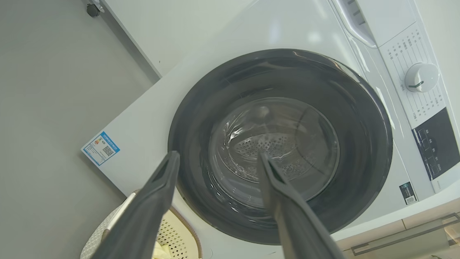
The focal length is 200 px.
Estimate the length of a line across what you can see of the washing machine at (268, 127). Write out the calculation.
True size ≈ 79.9 cm
Edge pixels: (124, 192), (434, 54)
Size in the image = sqrt((434 - 124)^2 + (192 - 54)^2) = 339 px
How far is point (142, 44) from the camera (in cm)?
106.4
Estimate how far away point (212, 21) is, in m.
0.966
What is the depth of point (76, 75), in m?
0.731
